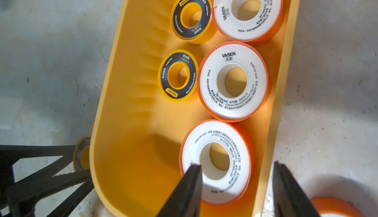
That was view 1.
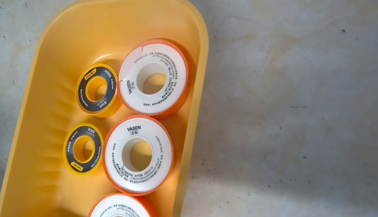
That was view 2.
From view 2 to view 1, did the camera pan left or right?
Left.
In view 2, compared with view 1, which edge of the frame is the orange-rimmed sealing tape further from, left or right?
Right.
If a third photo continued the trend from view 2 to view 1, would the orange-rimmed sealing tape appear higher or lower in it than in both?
Higher.
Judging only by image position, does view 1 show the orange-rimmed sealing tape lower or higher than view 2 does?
Higher.
